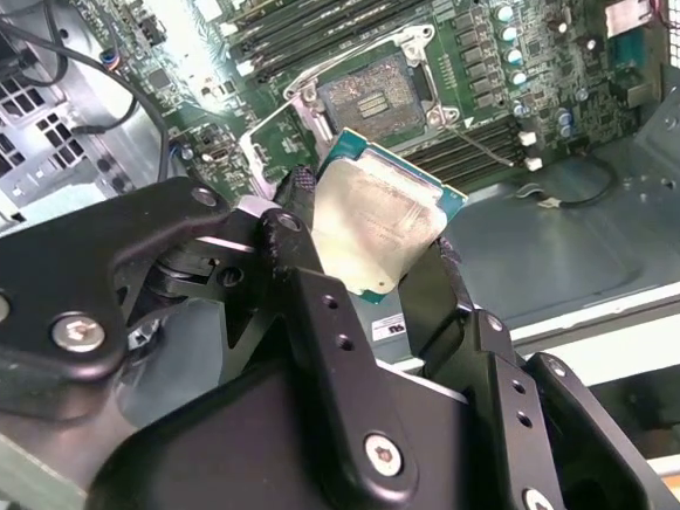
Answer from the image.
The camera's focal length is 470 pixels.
1. What distance is the cpu cover at (269, 139) from the camera at (centimetres)?
32.5
2. is the camera less than 10 cm away from the spot at (610, 42)
(Y/N)
N
3. Estimate the camera's range to the spot at (110, 378). Measure in centimetres.
6.1
4. What's the distance from my viewpoint to the spot at (496, 107) (centimetres)?
30.9
